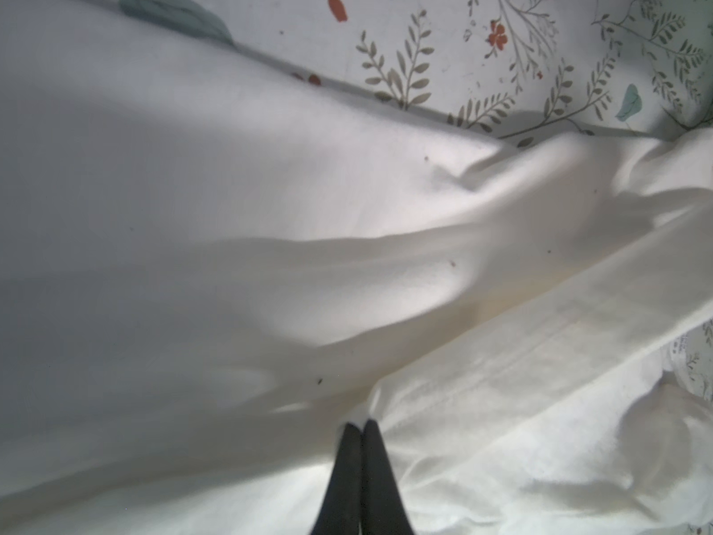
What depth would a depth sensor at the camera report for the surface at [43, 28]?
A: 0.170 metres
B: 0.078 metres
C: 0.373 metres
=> B: 0.078 metres
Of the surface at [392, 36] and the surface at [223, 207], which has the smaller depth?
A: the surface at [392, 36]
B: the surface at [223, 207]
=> B: the surface at [223, 207]
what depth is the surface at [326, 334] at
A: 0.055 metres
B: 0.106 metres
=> B: 0.106 metres
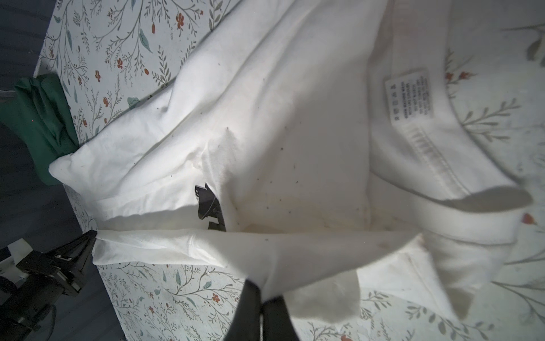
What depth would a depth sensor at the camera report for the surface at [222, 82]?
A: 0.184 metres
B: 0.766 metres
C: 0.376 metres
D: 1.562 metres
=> A: 0.184 metres
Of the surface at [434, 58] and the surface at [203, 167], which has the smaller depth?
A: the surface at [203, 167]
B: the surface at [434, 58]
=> B: the surface at [434, 58]
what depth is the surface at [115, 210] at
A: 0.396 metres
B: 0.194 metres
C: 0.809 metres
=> A: 0.396 metres
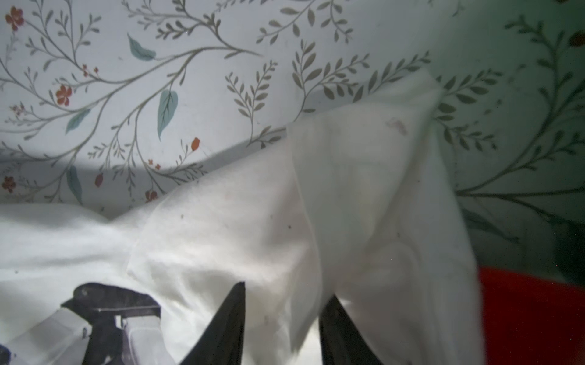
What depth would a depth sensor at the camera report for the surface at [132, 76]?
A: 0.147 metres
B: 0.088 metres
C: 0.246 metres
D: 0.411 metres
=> A: 0.147 metres
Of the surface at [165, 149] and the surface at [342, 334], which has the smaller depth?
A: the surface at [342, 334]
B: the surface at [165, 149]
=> A: the surface at [342, 334]
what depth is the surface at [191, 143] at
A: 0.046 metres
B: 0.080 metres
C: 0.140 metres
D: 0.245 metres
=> C: 0.140 metres
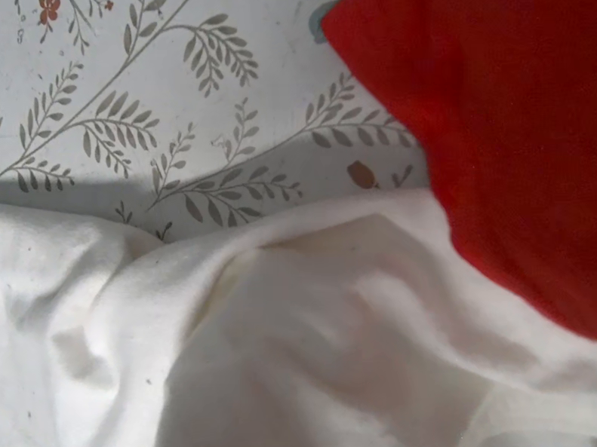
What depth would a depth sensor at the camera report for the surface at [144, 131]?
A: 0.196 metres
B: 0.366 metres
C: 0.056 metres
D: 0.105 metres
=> A: 0.196 metres
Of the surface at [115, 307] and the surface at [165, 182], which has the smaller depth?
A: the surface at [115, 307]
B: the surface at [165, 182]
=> A: the surface at [115, 307]
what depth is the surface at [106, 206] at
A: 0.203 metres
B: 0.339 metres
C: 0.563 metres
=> A: 0.203 metres
